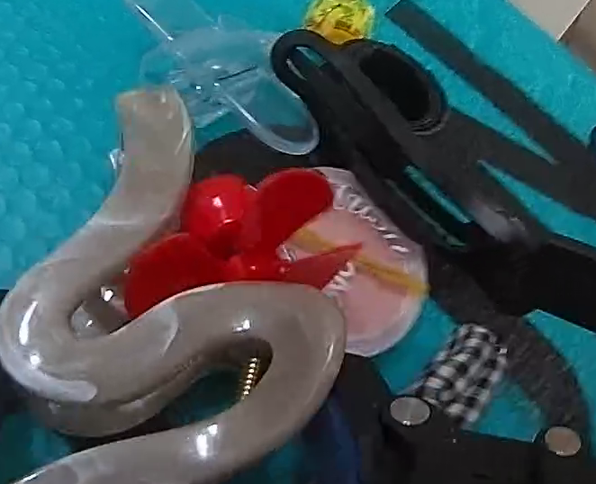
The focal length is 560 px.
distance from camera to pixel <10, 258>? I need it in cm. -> 12.1cm
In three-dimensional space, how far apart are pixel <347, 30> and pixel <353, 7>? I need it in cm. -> 1.0cm
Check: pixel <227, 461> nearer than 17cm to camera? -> yes
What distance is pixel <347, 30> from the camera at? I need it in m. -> 0.184m
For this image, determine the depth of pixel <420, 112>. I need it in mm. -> 175mm
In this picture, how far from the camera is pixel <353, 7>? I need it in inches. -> 7.3in
